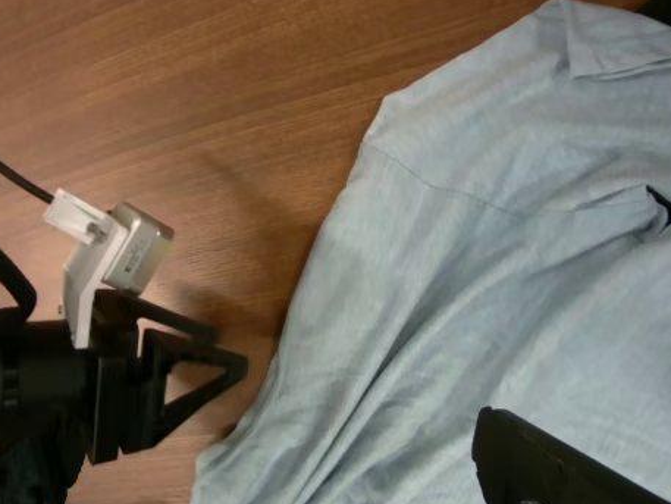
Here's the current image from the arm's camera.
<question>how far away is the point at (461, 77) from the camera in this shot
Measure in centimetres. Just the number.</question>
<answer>33.6</answer>
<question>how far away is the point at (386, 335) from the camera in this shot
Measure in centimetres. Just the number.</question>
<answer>32.5</answer>
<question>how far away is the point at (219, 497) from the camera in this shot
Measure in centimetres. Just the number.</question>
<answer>33.2</answer>
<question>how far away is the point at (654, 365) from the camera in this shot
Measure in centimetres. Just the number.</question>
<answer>29.5</answer>
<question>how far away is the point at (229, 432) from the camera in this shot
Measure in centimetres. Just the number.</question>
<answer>33.7</answer>
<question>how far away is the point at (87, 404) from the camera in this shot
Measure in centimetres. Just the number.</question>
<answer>23.0</answer>
